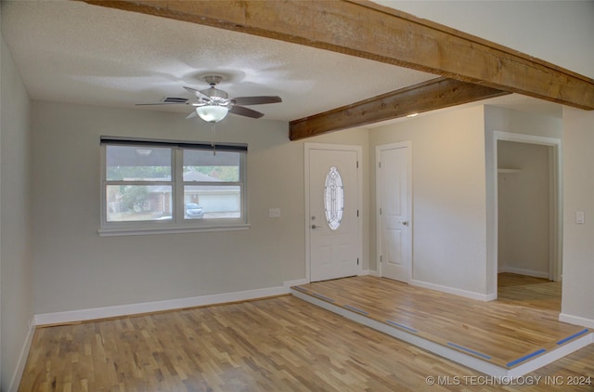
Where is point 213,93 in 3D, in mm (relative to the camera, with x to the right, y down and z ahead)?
(-747, -912, 3490)

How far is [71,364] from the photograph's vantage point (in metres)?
3.43

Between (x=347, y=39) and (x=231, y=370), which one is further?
(x=231, y=370)

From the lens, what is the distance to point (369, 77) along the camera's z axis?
11.7 ft

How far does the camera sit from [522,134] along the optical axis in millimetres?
5191

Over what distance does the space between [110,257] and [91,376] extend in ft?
5.77

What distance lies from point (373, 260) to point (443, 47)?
4.58m

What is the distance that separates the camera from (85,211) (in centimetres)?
459

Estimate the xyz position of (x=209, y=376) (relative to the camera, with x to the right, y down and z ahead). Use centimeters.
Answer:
(-71, 146, 318)

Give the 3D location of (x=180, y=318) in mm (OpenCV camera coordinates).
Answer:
(-1392, 1458, 4691)

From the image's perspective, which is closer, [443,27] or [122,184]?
[443,27]

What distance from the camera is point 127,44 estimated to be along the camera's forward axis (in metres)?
2.74

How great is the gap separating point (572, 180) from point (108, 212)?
16.9 feet

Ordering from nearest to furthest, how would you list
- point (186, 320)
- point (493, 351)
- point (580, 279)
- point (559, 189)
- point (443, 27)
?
point (443, 27), point (493, 351), point (580, 279), point (186, 320), point (559, 189)

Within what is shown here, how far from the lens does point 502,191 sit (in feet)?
22.4

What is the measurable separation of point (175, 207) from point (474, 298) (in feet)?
13.0

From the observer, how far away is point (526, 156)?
641cm

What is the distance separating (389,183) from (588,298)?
2985mm

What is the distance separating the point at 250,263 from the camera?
18.2 ft

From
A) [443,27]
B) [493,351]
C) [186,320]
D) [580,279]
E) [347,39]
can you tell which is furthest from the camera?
[186,320]

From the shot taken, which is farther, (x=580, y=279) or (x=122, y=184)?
(x=122, y=184)

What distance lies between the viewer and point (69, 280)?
14.8ft

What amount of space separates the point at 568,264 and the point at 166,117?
485 cm
